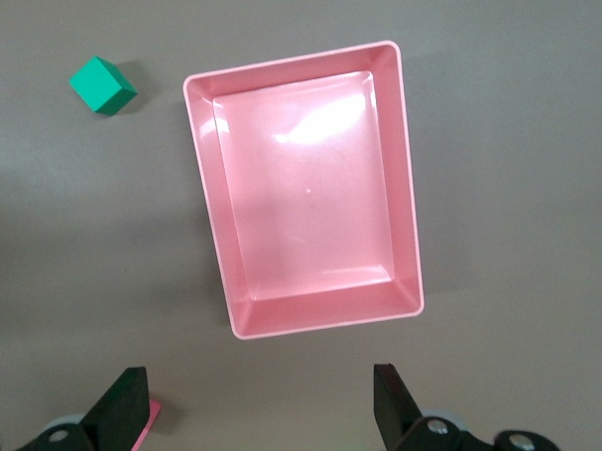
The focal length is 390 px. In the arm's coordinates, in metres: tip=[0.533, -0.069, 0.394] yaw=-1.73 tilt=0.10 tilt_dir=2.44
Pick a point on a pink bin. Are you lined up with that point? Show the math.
Pink bin: at (301, 138)
Spot straight below the gripper: (290, 218)
Error right in the image ≈ 0.016 m
Error up in the image ≈ 0.112 m
Image right, in the arm's axes = (cos(yaw), sin(yaw)) = (cos(-1.73), sin(-1.73)) = (-0.159, -0.987)
Image up, in the arm's axes = (-sin(yaw), cos(yaw)) = (0.987, -0.159)
Move = error right × image right + error up × image up = 0.016 × (-0.159, -0.987) + 0.112 × (0.987, -0.159) = (0.108, -0.034) m
Target = tip + move = (0.533, -0.069) + (0.108, -0.034) = (0.641, -0.103) m
Length of the move = √(0.108² + (-0.034)²) = 0.113 m
Lined up (within 0.02 m)? 0.113 ≥ 0.02, so no
